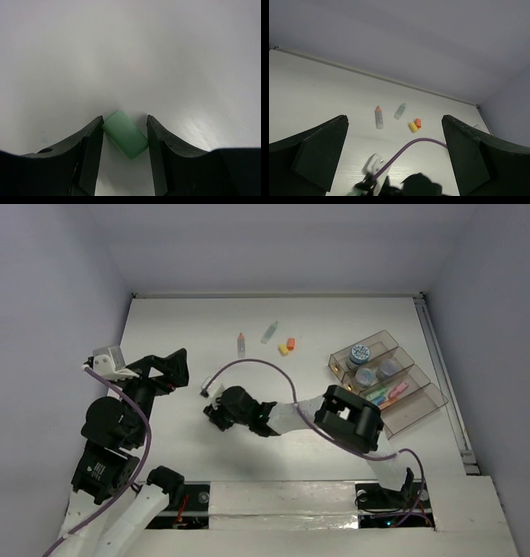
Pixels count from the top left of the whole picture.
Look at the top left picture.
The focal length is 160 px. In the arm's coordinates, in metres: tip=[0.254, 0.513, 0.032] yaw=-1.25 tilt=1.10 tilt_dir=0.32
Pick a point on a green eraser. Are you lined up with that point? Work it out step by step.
Green eraser: at (125, 134)
Spot straight below the gripper: (125, 120)
Gap right in the image: about 0.000 m
Gap up in the image: about -0.013 m
Image right, in the arm's axes = (cos(yaw), sin(yaw)) = (cos(-1.25), sin(-1.25)) = (0.315, -0.949)
Image up, in the arm's axes = (-sin(yaw), cos(yaw)) = (0.949, 0.315)
Move = gap right * image right + gap up * image up = 0.000 * (0.315, -0.949) + (-0.013) * (0.949, 0.315) = (-0.012, -0.004) m
New position = tip + move = (0.254, 0.513) + (-0.012, -0.004) = (0.242, 0.509) m
Distance to move = sqrt((-0.012)^2 + (-0.004)^2) = 0.013 m
Lined up (within 0.02 m)? 0.013 < 0.02, so yes
